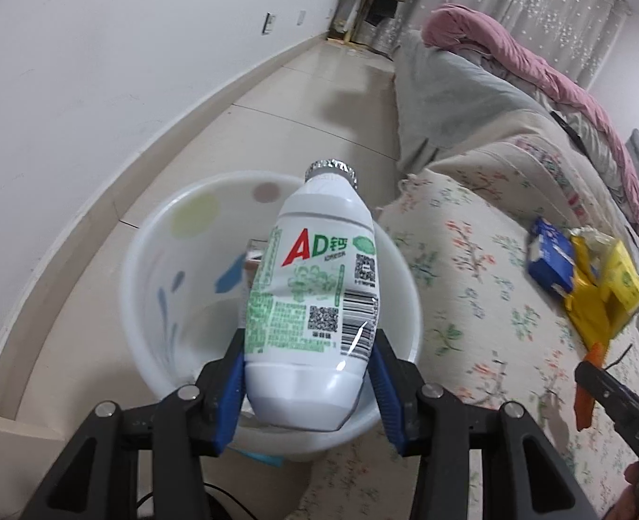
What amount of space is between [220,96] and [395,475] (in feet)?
3.041

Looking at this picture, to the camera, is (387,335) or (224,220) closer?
(387,335)

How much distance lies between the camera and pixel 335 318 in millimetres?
103

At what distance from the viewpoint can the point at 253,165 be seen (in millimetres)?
684

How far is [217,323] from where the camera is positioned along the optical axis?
0.308 metres

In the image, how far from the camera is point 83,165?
33.1cm

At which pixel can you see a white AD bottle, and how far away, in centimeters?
[316, 298], 10.5 centimeters

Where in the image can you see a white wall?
(86,86)

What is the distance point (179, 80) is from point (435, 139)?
58.8 cm

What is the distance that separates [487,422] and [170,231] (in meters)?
0.193

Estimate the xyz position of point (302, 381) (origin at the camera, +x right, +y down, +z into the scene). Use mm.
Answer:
(-5, 41, 91)

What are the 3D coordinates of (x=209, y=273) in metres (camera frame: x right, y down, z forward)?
(-0.106, 0.013, 0.265)

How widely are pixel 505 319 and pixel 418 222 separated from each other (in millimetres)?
119

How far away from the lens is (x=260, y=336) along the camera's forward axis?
0.099m

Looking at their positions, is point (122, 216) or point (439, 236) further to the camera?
point (122, 216)

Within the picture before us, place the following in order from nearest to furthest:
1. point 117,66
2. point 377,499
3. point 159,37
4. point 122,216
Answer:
1. point 377,499
2. point 117,66
3. point 159,37
4. point 122,216

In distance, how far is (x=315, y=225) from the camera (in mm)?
112

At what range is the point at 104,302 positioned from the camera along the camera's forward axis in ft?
1.266

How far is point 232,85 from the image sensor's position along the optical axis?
774mm

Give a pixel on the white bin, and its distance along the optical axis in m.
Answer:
(152, 298), 0.168 m
